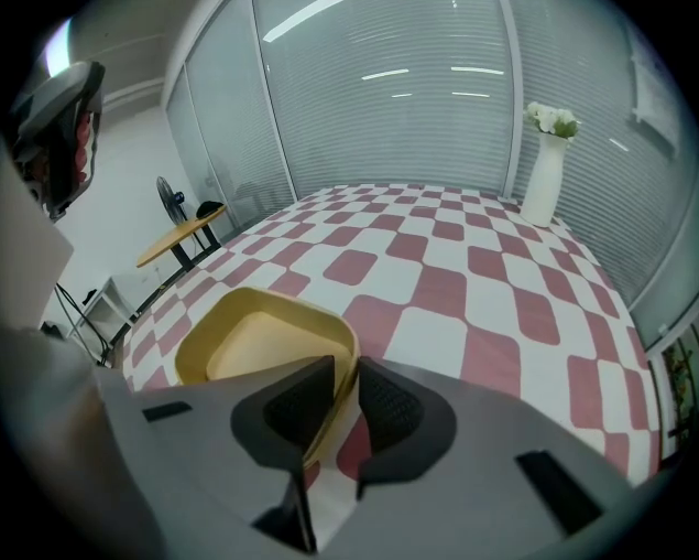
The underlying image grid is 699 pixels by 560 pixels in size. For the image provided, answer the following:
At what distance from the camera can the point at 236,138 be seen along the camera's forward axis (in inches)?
31.89

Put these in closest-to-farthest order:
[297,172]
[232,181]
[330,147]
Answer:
[330,147], [297,172], [232,181]

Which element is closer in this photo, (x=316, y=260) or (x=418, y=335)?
(x=418, y=335)

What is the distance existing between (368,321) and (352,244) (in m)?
0.174

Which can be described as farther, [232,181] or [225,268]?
[232,181]

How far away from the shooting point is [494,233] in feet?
0.899

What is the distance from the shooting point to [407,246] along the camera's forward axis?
0.281 meters

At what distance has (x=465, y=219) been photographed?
32.9 centimetres

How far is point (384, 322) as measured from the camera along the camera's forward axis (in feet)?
0.587

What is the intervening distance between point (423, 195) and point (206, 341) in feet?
2.044

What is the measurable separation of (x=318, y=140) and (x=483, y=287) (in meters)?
0.892

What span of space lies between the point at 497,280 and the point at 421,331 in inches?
5.74

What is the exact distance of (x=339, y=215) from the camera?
1.442 ft

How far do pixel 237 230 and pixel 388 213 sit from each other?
1.940m

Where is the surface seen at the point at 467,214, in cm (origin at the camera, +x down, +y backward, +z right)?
(-16.4, -34.9, 29.6)

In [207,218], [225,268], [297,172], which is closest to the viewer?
[225,268]

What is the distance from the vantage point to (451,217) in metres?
0.344

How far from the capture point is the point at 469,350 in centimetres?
13.6

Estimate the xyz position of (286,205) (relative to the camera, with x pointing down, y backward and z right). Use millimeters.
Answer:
(-510, -1043, -432)

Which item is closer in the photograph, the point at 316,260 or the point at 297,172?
the point at 316,260

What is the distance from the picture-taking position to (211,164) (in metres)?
1.109

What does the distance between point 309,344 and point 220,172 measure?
182.7cm

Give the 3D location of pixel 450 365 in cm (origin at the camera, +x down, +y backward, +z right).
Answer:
(8.0, -13.1, 9.4)
